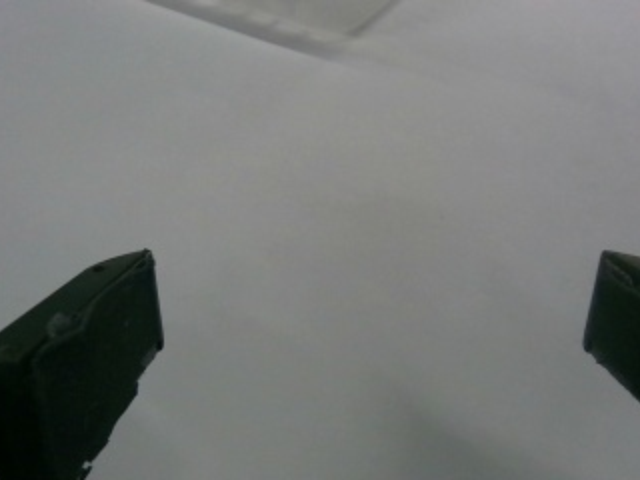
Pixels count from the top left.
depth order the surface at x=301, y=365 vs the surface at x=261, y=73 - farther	The surface at x=261, y=73.
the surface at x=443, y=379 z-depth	14.9 cm.
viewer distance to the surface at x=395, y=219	19.0 cm.
